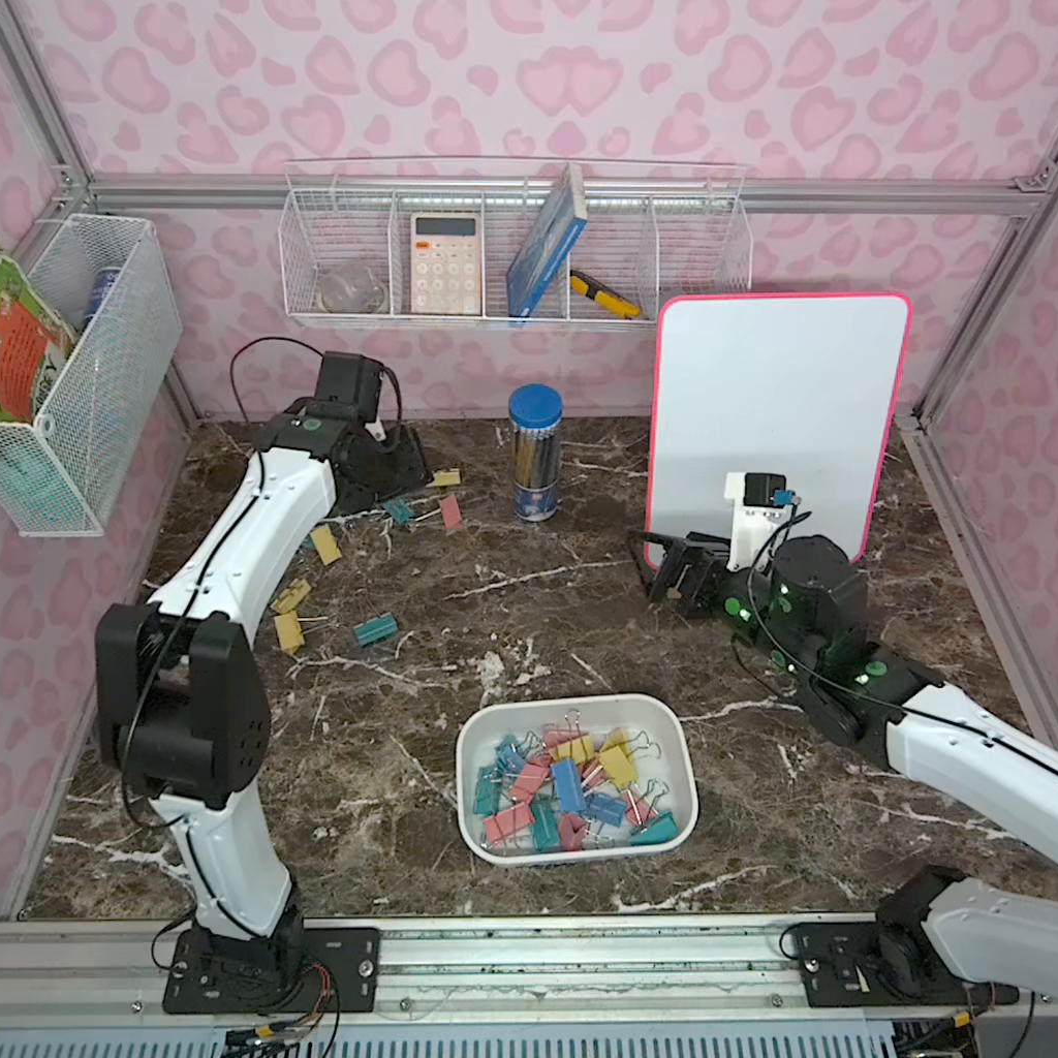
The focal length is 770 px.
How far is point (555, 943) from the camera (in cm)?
77.2
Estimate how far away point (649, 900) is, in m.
0.789
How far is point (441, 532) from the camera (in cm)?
108.9
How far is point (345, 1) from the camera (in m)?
0.830
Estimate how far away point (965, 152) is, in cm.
95.2
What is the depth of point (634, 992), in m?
0.736
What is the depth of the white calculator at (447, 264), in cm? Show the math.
Edge pixels: (447, 210), (447, 317)
Physical span ≈ 13.1 cm
Span in the image = 317 − 210 = 107 px
Depth = focal length × physical span / span in the image = 770 × 13.1 / 107 = 94.3 cm
